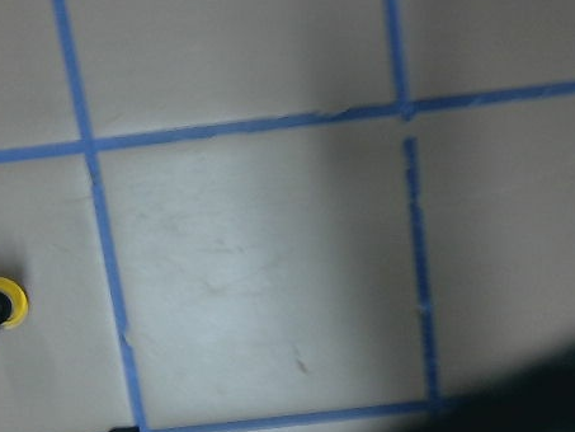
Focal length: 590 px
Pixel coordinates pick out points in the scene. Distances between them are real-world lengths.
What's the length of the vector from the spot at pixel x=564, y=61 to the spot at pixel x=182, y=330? 35.8 cm
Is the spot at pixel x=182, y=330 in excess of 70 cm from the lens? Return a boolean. false
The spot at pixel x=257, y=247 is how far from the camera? 46.9 cm
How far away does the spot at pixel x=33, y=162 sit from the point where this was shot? 45.6 cm
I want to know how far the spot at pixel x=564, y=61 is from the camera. 43.7 cm
